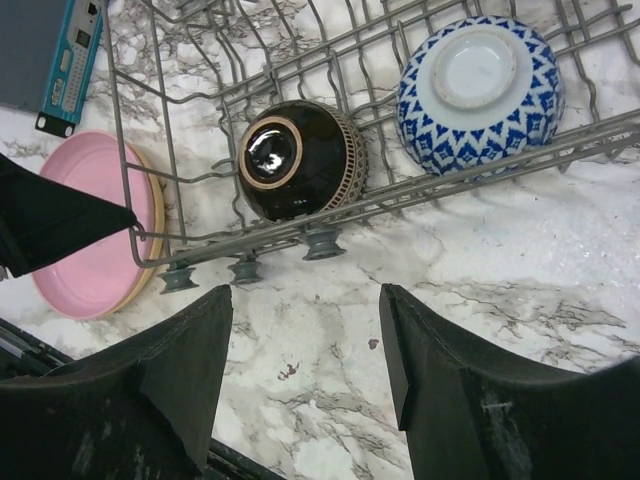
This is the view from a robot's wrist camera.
If this photo were rotated a quarter turn clockwise, which part would the blue-white bowl at (x=481, y=90) end up in, bottom or top?
(A) top
(B) bottom
=> (B)
Suppose the tan plate at (x=158, y=202) gets nudged to the left in the picture; would it end up more centred?
(A) no
(B) yes
=> (A)
